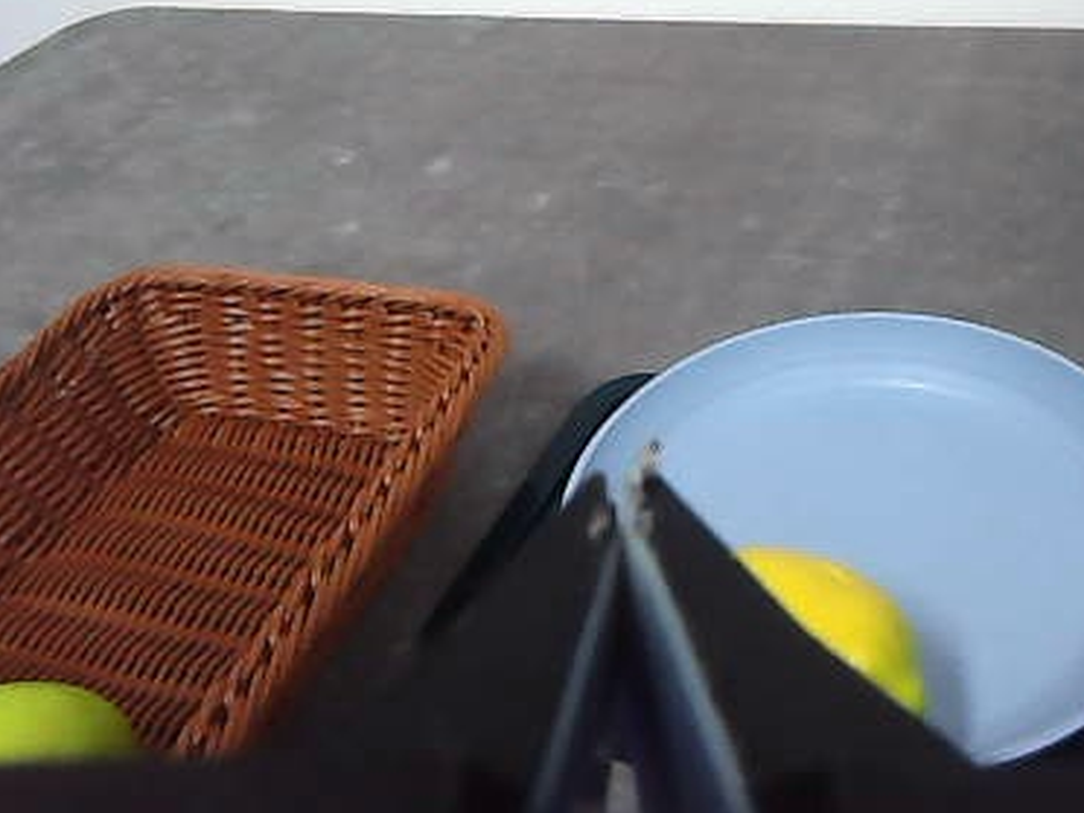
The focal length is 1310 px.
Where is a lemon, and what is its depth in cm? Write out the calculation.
Location: (846, 610)
Opposite edges: (762, 549), (918, 666)
Apparent span = √((918 − 762)² + (666 − 549)²) = 195 px
Real span ≈ 5.1 cm
Depth = focal length × real span / apparent span = 1310 × 5.1 / 195 = 34.3 cm
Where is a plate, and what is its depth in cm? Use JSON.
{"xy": [942, 456], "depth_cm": 45.1}
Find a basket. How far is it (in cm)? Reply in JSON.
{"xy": [152, 514], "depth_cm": 49.6}
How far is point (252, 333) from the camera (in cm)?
52.6
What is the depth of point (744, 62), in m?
0.765
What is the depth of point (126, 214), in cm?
72.5
